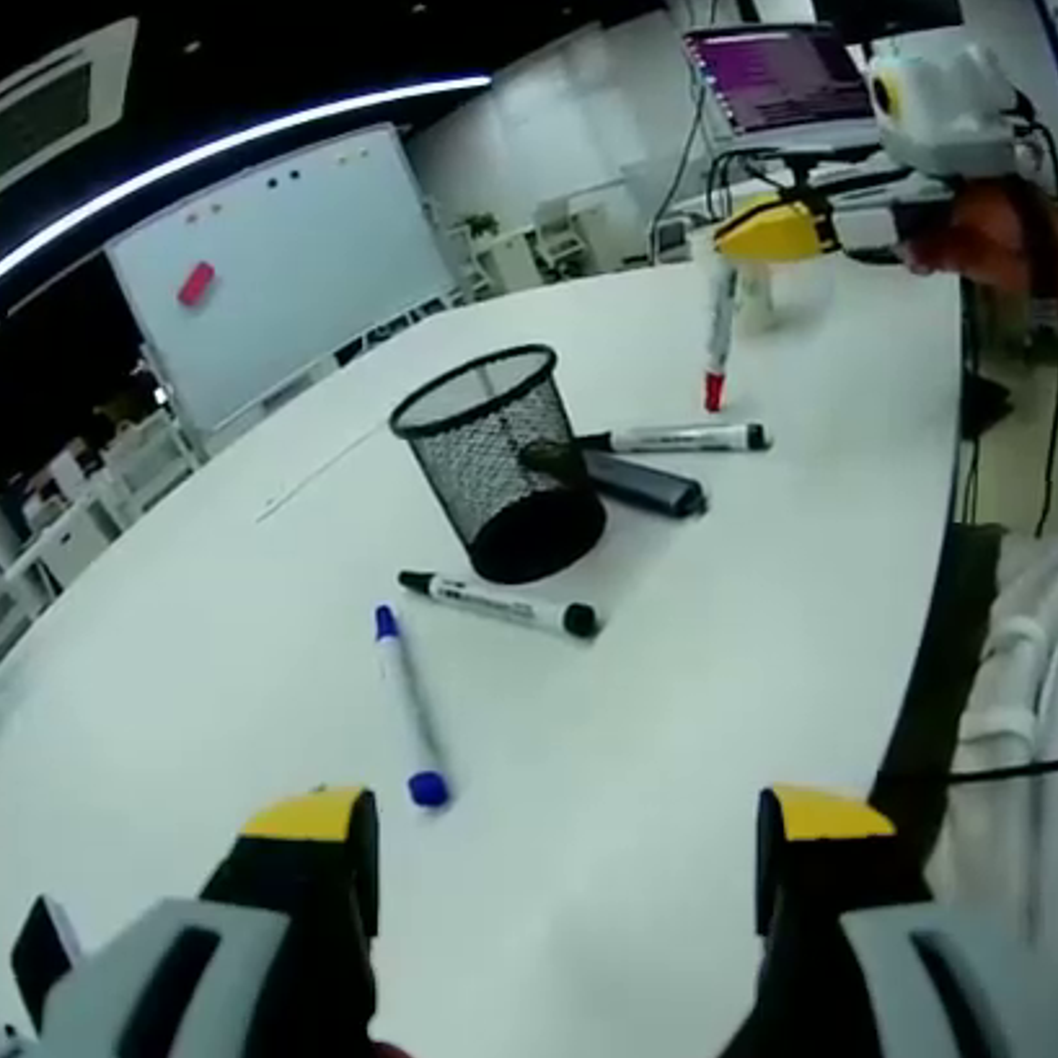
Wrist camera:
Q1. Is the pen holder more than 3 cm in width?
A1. Yes

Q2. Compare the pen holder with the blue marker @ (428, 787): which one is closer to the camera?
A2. blue marker

